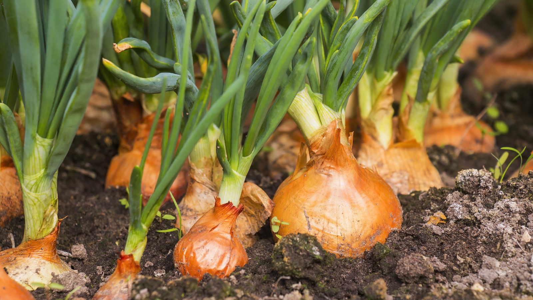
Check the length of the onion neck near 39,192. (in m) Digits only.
0.063
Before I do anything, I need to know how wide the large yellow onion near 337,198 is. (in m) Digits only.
0.074
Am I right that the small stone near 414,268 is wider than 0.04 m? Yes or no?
no
